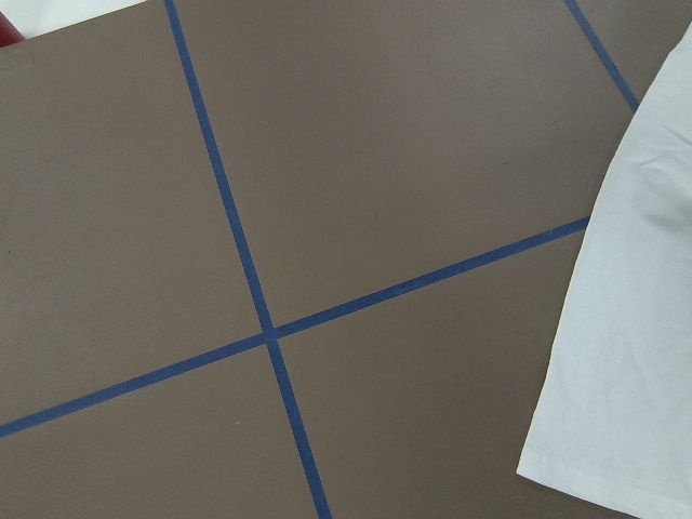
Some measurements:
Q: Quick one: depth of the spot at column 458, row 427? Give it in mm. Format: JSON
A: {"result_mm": 406}
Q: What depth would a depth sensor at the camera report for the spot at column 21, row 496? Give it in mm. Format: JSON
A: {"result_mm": 404}
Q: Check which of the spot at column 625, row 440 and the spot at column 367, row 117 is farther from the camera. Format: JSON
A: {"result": "spot at column 367, row 117"}
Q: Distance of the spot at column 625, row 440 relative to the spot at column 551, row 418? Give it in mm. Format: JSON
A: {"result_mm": 58}
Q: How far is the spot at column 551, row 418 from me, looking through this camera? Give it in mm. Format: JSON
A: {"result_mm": 403}
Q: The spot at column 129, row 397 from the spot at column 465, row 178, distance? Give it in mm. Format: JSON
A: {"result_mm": 354}
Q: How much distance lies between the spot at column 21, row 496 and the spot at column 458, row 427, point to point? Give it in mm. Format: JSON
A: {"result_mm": 359}
